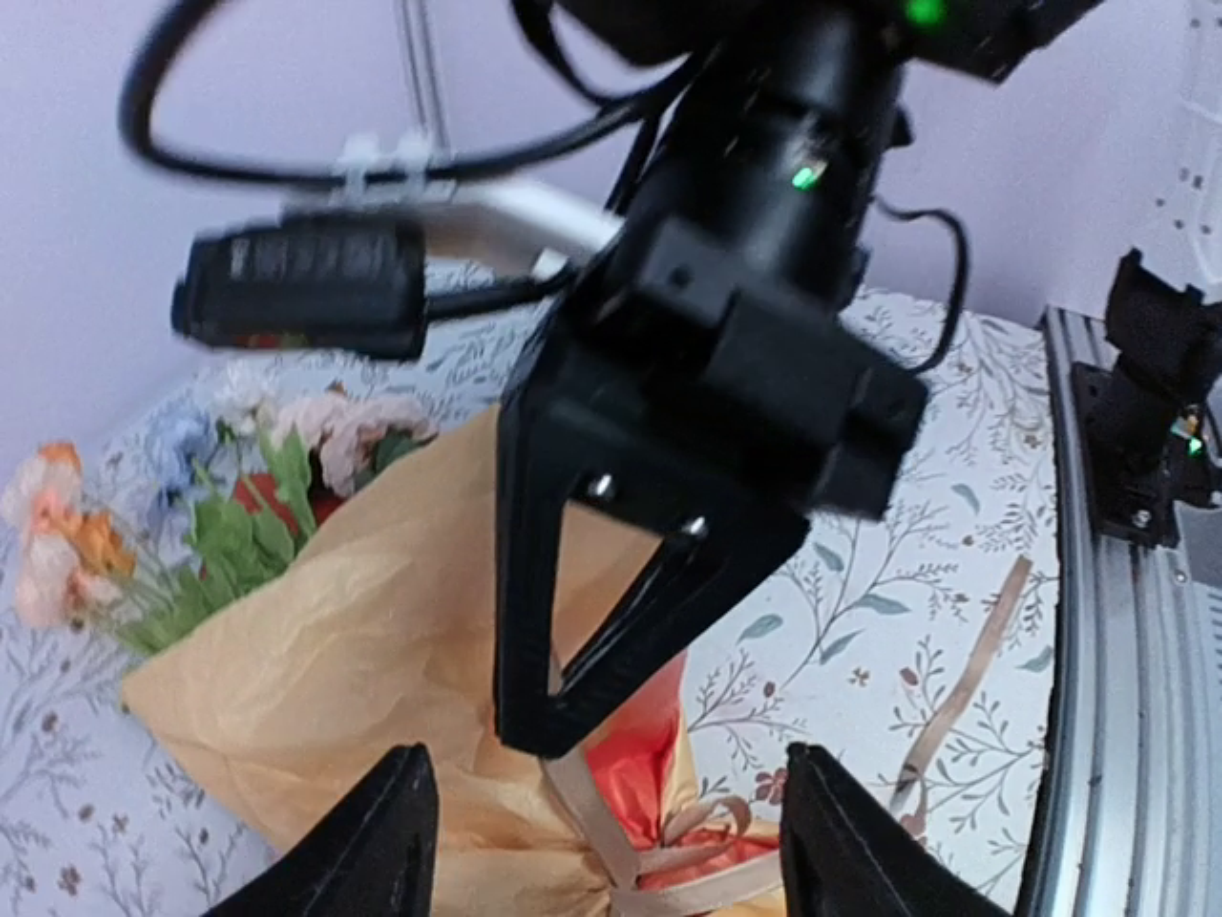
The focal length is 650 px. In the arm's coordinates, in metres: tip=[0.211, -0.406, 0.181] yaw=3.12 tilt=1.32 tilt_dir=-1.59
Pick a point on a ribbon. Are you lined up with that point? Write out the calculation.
Ribbon: at (648, 862)
Going straight down, the gripper lands: below the picture
Gap right in the picture ≈ 0.008 m
Gap up in the picture ≈ 0.017 m
Picture right, in the arm's axes = (cos(yaw), sin(yaw)) = (cos(3.12), sin(3.12)) = (-1.000, 0.022)
Picture up, in the arm's axes = (-sin(yaw), cos(yaw)) = (-0.022, -1.000)
Move = gap right × picture right + gap up × picture up = 0.008 × (-1.000, 0.022) + 0.017 × (-0.022, -1.000) = (-0.008, -0.017) m
Target = tip + move = (0.211, -0.406) + (-0.008, -0.017) = (0.203, -0.423) m
Length of the move = √((-0.008)² + (-0.017)²) = 0.019 m
Lined up (within 0.02 m)? 0.019 < 0.02, so yes
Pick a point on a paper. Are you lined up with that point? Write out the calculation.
Paper: at (363, 631)
Going straight down, the gripper lands: below the picture
Gap right in the picture ≈ -0.097 m
Gap up in the picture ≈ 0.094 m
Picture right, in the arm's axes = (cos(yaw), sin(yaw)) = (cos(3.12), sin(3.12)) = (-1.000, 0.022)
Picture up, in the arm's axes = (-sin(yaw), cos(yaw)) = (-0.022, -1.000)
Move = gap right × picture right + gap up × picture up = -0.097 × (-1.000, 0.022) + 0.094 × (-0.022, -1.000) = (0.095, -0.096) m
Target = tip + move = (0.211, -0.406) + (0.095, -0.096) = (0.306, -0.502) m
Length of the move = √(0.095² + (-0.096)²) = 0.135 m
Lined up (within 0.02 m)? 0.135 ≥ 0.02, so no
